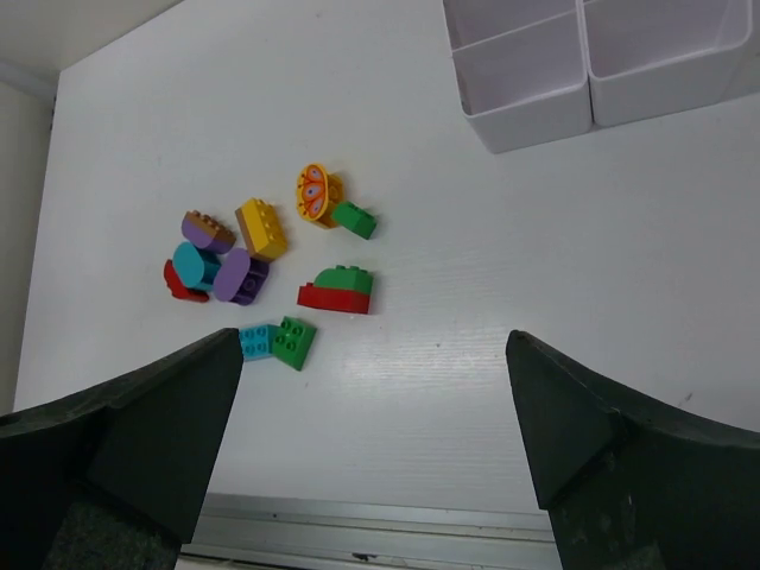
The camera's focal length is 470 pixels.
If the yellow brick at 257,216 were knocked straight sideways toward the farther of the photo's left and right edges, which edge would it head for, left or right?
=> right
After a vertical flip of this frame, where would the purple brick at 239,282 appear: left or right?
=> left
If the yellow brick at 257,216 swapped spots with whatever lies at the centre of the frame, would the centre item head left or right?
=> left
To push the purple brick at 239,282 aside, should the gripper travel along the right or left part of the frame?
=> left
